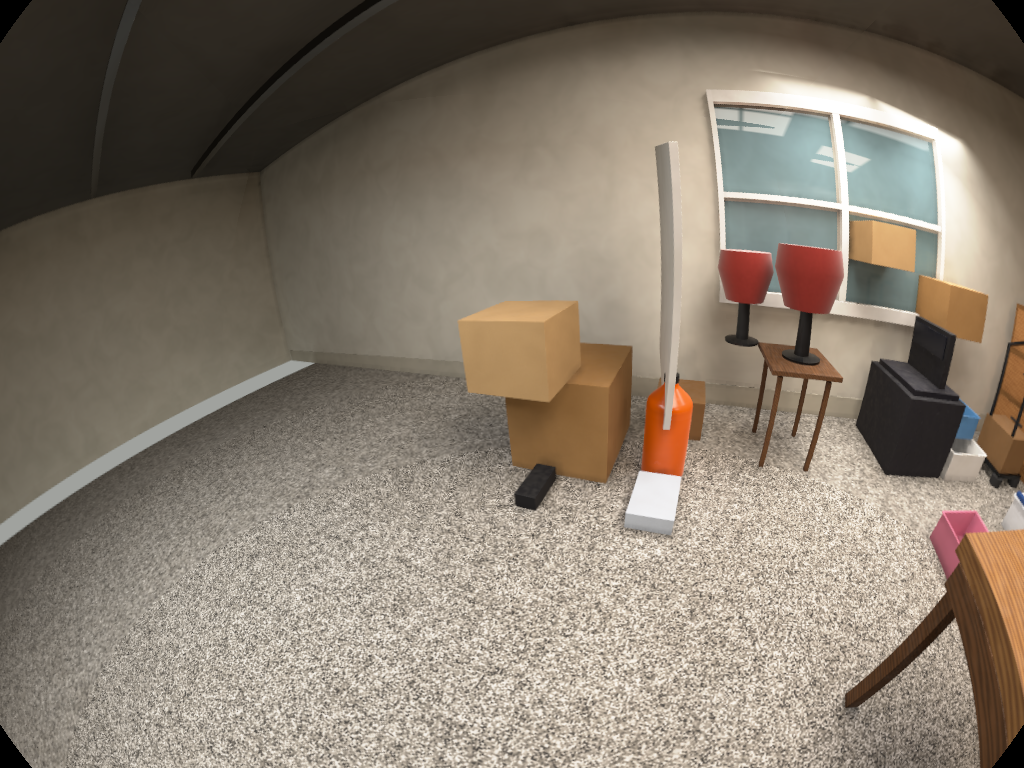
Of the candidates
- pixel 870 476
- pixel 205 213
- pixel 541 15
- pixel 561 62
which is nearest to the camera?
pixel 870 476

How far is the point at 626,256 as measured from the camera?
264.0 cm

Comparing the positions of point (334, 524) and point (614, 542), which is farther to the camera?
point (334, 524)

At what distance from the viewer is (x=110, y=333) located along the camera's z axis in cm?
266.6

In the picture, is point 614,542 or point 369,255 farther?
point 369,255

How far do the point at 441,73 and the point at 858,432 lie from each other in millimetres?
4745

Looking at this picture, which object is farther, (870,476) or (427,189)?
(427,189)

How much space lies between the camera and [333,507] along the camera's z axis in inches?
78.11

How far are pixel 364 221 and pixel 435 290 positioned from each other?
1.258 metres

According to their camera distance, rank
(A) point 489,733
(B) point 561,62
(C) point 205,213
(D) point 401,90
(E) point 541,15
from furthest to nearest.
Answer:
(C) point 205,213, (D) point 401,90, (B) point 561,62, (E) point 541,15, (A) point 489,733

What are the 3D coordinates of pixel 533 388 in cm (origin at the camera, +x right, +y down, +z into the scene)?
(9.9, 2.1, 171.0)

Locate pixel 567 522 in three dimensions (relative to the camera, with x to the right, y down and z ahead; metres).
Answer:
(0.280, 0.698, 1.766)

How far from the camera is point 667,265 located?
1629 millimetres

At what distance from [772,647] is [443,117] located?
167.86 inches

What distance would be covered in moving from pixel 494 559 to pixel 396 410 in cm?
198.9

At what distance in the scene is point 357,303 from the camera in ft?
13.699

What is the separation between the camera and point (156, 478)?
7.306ft

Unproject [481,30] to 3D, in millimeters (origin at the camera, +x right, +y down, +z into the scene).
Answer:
(-245, -2838, 2007)

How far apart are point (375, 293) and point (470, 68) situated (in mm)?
2630

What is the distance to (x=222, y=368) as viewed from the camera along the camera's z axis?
432.6 centimetres

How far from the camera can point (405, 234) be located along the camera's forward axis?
137.01 inches

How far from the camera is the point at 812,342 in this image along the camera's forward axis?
2.163 m

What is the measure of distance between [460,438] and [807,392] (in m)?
2.778
